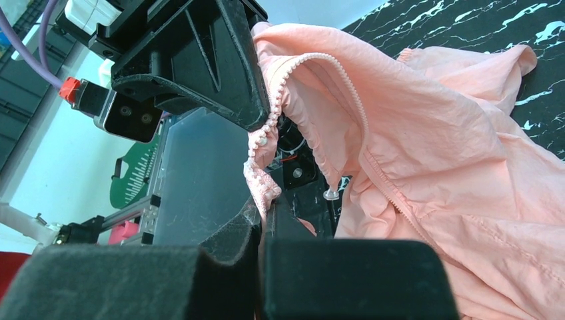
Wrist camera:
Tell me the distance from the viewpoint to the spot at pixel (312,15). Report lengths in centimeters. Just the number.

69.7

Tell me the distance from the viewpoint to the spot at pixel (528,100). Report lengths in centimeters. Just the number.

36.8

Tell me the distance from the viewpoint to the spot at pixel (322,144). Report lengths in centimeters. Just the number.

21.1

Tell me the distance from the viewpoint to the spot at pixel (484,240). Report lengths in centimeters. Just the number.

28.6

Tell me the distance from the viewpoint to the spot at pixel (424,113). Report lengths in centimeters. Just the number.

24.1

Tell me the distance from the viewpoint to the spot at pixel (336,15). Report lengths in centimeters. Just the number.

68.8

